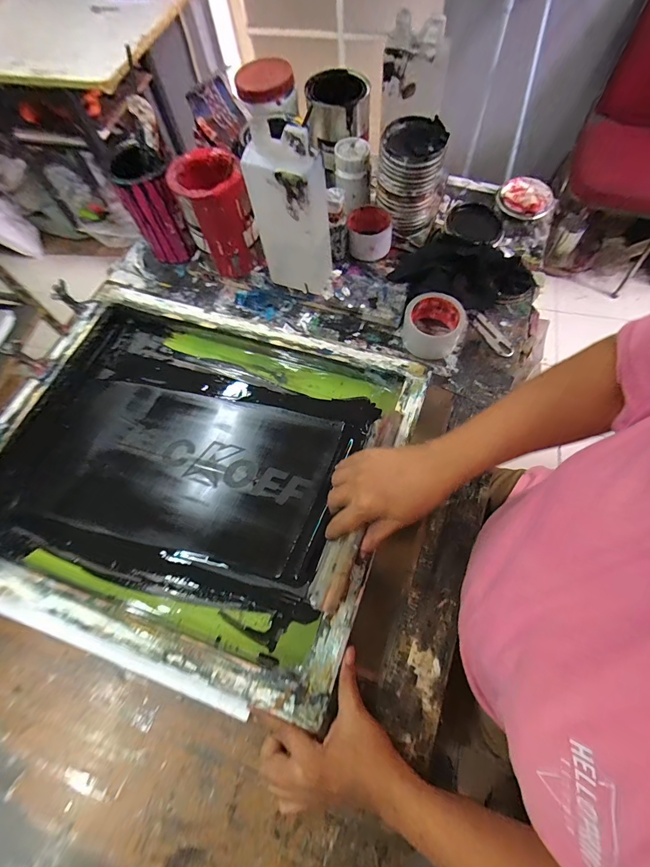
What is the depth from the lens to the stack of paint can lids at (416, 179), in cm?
62.1
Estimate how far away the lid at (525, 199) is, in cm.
70.2
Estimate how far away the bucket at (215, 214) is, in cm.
58.7
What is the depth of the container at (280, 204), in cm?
53.7
